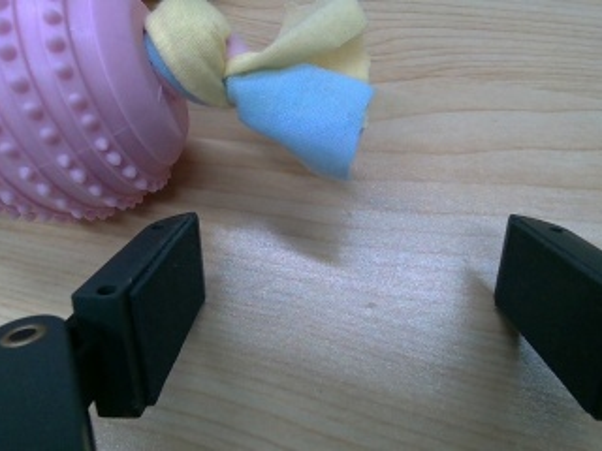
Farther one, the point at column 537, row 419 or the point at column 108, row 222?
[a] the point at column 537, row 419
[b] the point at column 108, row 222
[b] the point at column 108, row 222
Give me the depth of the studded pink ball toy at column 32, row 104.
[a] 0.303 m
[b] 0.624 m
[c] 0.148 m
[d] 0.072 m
[d] 0.072 m
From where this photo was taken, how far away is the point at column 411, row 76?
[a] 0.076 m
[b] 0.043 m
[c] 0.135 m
[c] 0.135 m
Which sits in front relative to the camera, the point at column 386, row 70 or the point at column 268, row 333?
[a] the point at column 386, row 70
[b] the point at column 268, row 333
[b] the point at column 268, row 333
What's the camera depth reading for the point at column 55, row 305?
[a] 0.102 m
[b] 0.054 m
[a] 0.102 m
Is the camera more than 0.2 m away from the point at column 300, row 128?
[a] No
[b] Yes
[a] No
